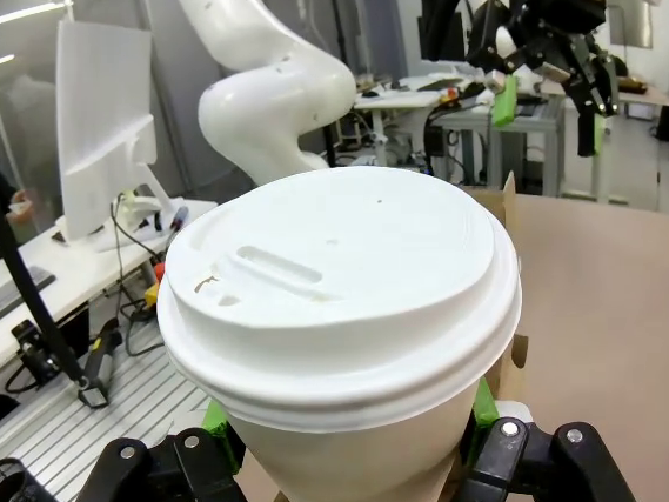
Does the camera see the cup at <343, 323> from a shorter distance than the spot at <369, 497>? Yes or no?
yes
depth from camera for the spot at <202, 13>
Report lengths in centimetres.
52.5 centimetres
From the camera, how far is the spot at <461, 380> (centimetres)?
7.3 centimetres
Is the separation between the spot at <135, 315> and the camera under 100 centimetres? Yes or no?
yes
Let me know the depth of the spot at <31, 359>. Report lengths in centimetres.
58.0 centimetres
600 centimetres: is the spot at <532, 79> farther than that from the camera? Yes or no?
no
